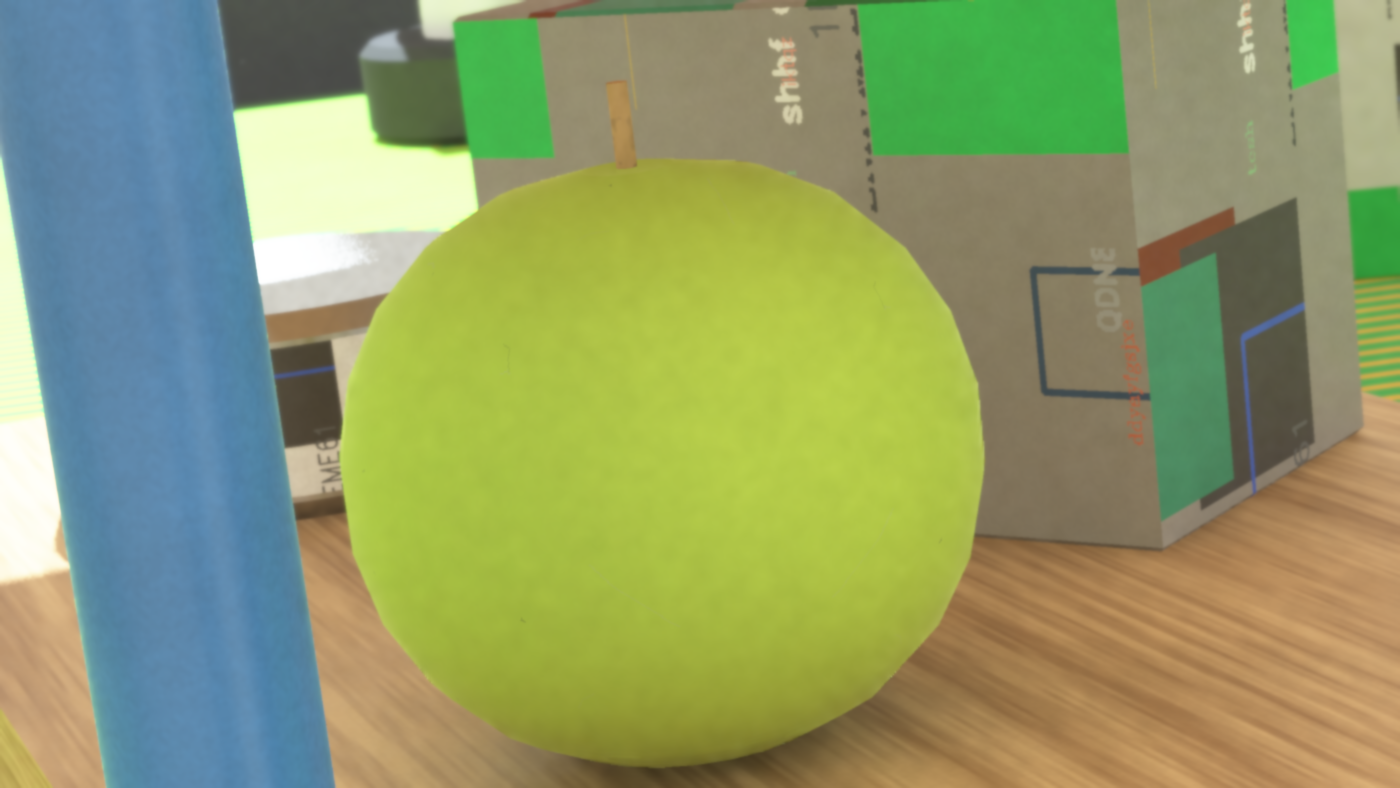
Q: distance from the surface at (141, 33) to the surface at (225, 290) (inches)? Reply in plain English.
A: The segment joining the surface at (141, 33) and the surface at (225, 290) has a length of 0.9 inches.
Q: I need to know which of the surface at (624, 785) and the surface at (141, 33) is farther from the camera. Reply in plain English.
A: For the surface at (624, 785) versus the surface at (141, 33), the deeper object is the surface at (624, 785).
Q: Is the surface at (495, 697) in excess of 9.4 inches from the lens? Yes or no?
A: yes
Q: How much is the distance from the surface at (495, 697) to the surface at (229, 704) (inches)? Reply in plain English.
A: The surface at (229, 704) lies at a distance from the surface at (495, 697) of about 3.4 inches.
